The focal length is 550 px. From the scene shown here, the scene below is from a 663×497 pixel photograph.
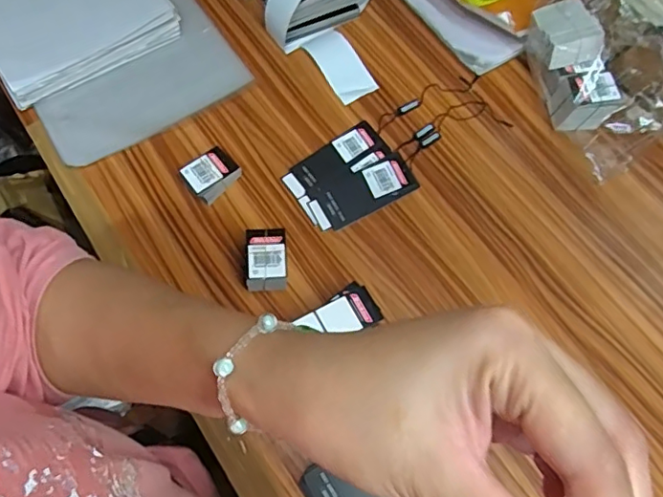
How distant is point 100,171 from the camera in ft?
1.953

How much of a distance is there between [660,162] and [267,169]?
1.451ft

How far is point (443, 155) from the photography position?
0.631 m

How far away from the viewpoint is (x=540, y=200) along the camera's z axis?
61.5 cm

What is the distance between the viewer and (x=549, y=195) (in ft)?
2.023

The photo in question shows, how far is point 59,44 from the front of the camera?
0.637 meters

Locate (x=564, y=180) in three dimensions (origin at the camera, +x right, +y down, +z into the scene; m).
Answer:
(0.257, -0.075, 0.623)

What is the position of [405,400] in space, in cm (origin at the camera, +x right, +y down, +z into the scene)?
(2.1, 4.4, 16.0)

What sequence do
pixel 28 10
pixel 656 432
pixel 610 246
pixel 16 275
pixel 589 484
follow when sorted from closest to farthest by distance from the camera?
pixel 589 484, pixel 16 275, pixel 656 432, pixel 610 246, pixel 28 10

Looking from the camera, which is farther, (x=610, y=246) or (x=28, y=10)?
(x=28, y=10)

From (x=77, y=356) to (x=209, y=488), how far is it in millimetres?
322

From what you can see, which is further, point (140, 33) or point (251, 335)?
point (140, 33)

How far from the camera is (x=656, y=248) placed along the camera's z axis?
0.599m

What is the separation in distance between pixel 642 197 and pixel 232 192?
44.6cm

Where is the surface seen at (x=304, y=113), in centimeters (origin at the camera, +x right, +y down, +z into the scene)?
(-3.1, -15.7, 64.0)

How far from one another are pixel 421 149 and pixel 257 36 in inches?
9.82

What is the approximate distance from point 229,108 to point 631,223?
1.505 feet

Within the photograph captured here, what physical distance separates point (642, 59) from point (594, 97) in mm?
58

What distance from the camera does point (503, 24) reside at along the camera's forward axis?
2.068 feet

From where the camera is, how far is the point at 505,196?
0.616m

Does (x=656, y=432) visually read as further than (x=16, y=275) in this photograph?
Yes

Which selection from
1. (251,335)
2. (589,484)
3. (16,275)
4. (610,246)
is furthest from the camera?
(610,246)

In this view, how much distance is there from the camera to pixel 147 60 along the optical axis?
0.657 metres
